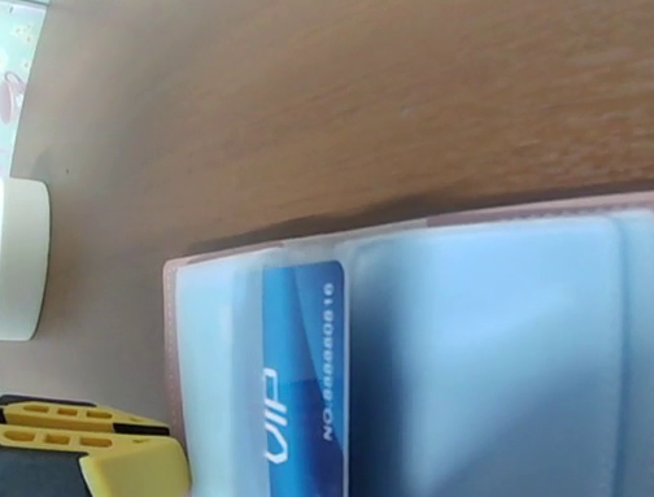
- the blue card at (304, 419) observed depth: 4.5 inches
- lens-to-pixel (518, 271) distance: 3.6 inches
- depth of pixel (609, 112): 3.3 inches
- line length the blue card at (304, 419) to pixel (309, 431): 0.1 inches
